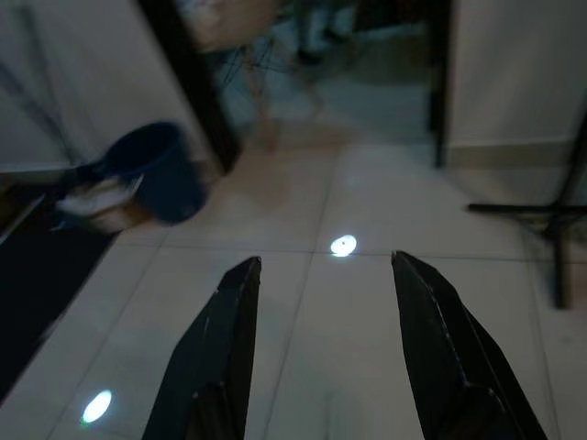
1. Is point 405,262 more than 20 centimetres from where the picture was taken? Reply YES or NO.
NO
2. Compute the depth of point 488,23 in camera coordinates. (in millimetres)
approx. 882 millimetres
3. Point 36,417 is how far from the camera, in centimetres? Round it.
approx. 97 centimetres
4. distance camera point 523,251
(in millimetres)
approx. 949 millimetres
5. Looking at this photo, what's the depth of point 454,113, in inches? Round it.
approx. 42 inches
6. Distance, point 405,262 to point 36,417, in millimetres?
approx. 1225 millimetres
